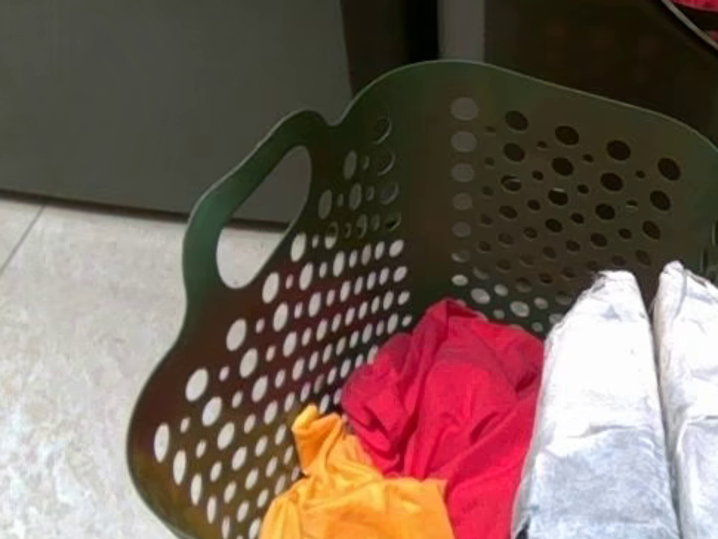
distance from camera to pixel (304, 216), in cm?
65.0
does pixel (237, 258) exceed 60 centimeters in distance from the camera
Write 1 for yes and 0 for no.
1
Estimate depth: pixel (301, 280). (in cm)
66.5
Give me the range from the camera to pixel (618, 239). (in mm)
735
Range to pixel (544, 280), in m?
0.806
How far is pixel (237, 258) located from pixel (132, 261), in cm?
9.8
